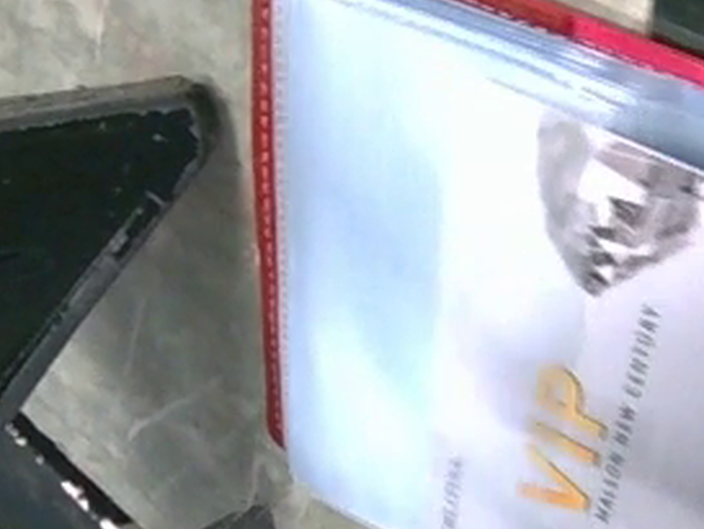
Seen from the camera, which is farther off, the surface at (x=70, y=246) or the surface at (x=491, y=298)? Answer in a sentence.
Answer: Between the surface at (x=70, y=246) and the surface at (x=491, y=298), the more distant from the lens is the surface at (x=70, y=246).
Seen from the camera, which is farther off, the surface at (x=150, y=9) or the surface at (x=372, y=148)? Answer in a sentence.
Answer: Between the surface at (x=150, y=9) and the surface at (x=372, y=148), the more distant from the lens is the surface at (x=150, y=9).
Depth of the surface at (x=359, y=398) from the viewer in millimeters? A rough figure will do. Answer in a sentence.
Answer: In camera coordinates, the surface at (x=359, y=398) has a depth of 187 mm.
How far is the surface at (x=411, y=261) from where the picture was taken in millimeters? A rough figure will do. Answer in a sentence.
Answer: The distance between the lens and the surface at (x=411, y=261) is 167 mm.
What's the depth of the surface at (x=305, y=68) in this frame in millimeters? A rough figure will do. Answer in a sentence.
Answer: From the lens, the surface at (x=305, y=68) is about 168 mm away.
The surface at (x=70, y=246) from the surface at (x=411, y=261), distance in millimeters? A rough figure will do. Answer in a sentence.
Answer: Measured in 3D, the distance from the surface at (x=70, y=246) to the surface at (x=411, y=261) is 64 mm.
